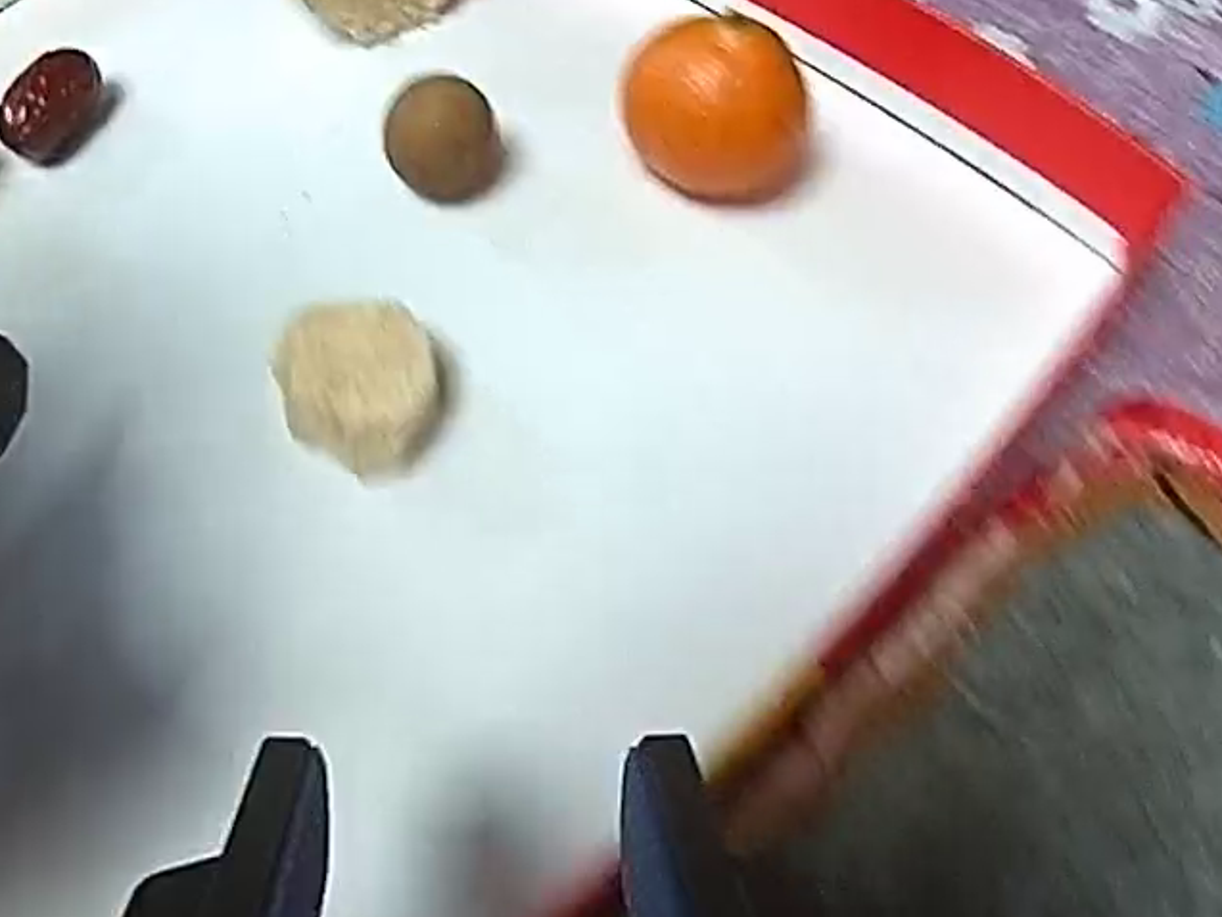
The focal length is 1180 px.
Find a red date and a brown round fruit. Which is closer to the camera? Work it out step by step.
Red date: pixel (48, 112), depth: about 22.6 cm
Brown round fruit: pixel (442, 137), depth: about 20.4 cm
Compare the depths: 20.4 < 22.6
Answer: brown round fruit
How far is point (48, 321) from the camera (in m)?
0.214
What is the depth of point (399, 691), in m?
0.172
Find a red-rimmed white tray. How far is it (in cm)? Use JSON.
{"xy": [708, 440], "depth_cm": 18.9}
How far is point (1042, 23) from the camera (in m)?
0.243
